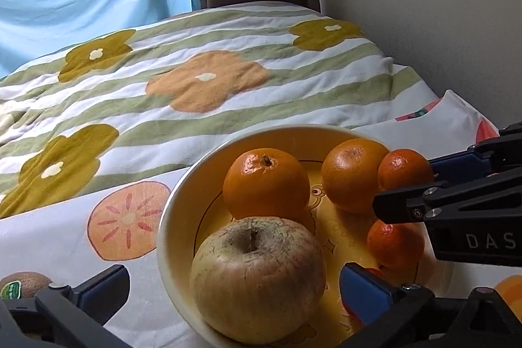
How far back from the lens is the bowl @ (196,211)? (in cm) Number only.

25.1

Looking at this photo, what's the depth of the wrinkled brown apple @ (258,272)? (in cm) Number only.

15.3

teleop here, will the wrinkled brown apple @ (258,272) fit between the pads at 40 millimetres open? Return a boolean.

false

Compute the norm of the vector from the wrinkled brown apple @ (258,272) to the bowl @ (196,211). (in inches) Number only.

4.3

